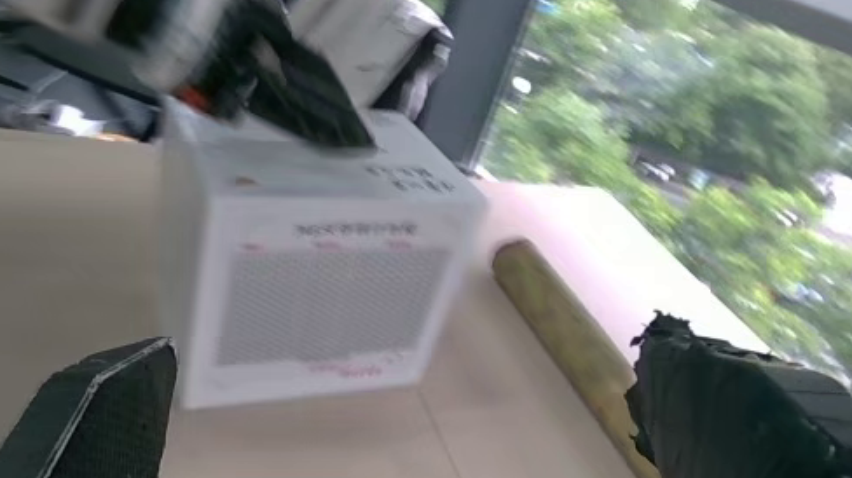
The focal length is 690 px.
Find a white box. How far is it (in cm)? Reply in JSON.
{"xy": [315, 260], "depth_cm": 36.3}
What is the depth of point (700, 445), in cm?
8.3
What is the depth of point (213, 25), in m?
0.29
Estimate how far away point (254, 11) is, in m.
0.32
